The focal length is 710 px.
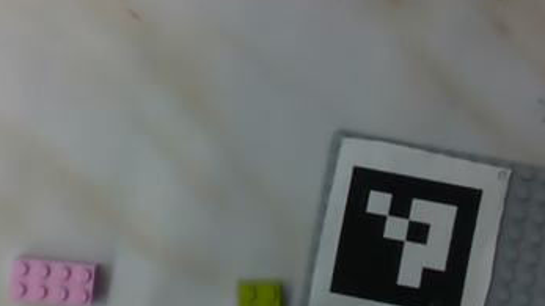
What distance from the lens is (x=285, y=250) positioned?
0.915 feet

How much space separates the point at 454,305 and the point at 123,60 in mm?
161

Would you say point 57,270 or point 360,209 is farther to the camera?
point 360,209

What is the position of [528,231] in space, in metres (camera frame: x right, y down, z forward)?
(0.099, 0.031, 0.287)

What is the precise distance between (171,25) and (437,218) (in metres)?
0.128

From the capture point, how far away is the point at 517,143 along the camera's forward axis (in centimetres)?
28.9

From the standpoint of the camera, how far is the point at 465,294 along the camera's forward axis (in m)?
0.282

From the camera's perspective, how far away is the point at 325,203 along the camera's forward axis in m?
0.281

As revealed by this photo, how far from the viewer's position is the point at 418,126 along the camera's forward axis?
28.6 centimetres

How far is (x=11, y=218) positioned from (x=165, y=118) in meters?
0.072

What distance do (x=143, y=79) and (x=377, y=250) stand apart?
0.113 metres

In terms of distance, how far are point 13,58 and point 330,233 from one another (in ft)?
0.467

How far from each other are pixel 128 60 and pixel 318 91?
7.6 cm

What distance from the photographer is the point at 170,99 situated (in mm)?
278

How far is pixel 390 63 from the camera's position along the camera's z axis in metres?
0.286

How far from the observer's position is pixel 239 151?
27.9 centimetres

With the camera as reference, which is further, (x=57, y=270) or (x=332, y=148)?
(x=332, y=148)

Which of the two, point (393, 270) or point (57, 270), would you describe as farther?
point (393, 270)

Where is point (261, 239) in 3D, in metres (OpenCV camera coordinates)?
(-0.004, 0.034, 0.278)

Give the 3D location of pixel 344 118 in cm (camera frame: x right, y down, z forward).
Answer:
(2.8, -1.3, 28.4)

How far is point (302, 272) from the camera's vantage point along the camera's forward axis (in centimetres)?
27.9
